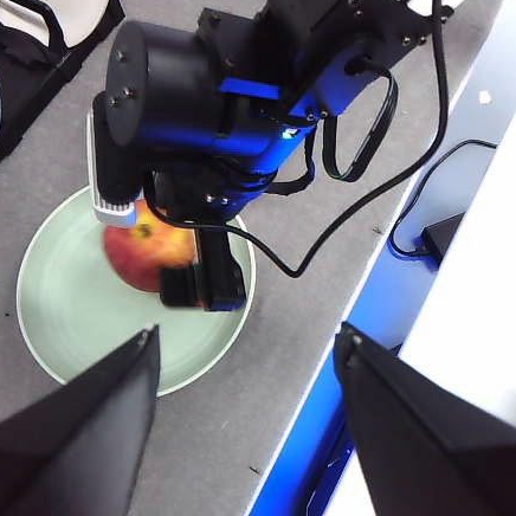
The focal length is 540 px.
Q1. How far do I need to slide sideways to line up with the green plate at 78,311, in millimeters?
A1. left 146

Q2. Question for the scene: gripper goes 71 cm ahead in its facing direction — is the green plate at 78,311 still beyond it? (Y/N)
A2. N

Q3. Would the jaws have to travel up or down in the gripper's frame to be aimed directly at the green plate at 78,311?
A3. down

